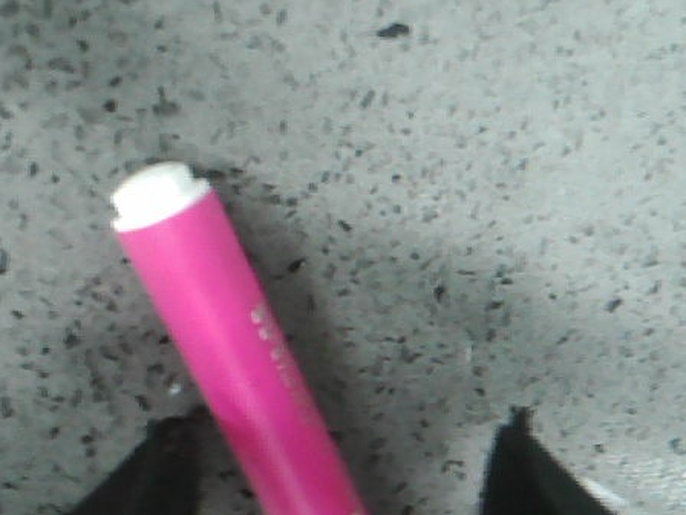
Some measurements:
Let me know the depth of the spot at pixel (146, 62). Report lengths in millimetres. Answer in a sentence.
Answer:
It's 114 millimetres away.
Let me know the depth of the spot at pixel (483, 164). Report lengths in millimetres. Answer in a sentence.
Answer:
It's 138 millimetres away.
Let me know the depth of the spot at pixel (48, 377). Report lengths in millimetres. Answer in a sentence.
Answer:
It's 114 millimetres away.
Let me know the depth of the spot at pixel (302, 88). Report lengths in millimetres. Answer in a sentence.
Answer:
It's 123 millimetres away.
Let me know the depth of the spot at pixel (522, 390). Report lengths in millimetres. Answer in a sentence.
Answer:
It's 148 millimetres away.
